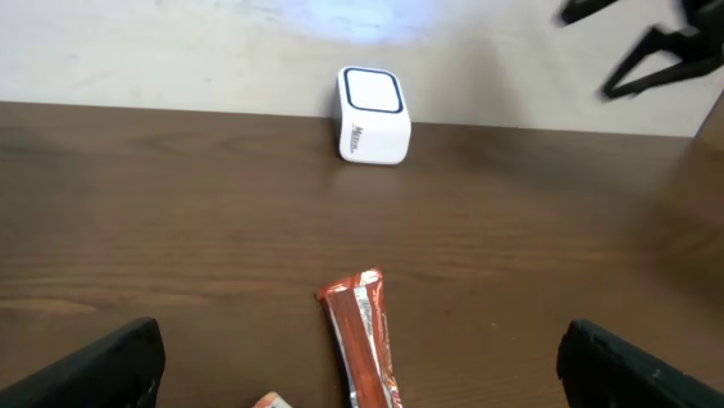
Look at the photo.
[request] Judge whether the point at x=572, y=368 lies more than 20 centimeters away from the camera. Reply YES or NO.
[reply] NO
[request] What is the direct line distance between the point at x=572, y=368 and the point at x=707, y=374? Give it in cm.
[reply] roughly 36.0 centimeters
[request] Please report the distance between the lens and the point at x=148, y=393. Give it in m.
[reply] roughly 0.091 meters
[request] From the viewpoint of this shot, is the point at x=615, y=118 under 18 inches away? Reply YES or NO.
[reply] NO
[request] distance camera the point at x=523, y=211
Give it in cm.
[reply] roughly 50.5 centimeters
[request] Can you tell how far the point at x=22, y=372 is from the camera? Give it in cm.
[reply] roughly 23.7 centimeters
